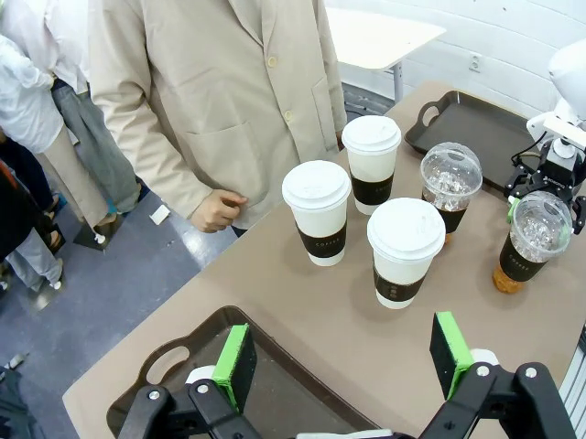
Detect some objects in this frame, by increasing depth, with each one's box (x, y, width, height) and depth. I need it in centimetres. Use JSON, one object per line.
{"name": "white paper coffee cup", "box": [367, 198, 79, 111], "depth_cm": 34.9}
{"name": "white paper coffee cup", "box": [282, 161, 69, 105], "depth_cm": 40.8}
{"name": "brown serving tray", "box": [107, 306, 270, 133], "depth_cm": 41.2}
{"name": "white paper coffee cup", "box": [342, 115, 59, 100], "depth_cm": 45.8}
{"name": "brown serving tray", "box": [405, 91, 129, 100], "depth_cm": 67.0}
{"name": "white table", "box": [327, 7, 119, 95], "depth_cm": 113.3}

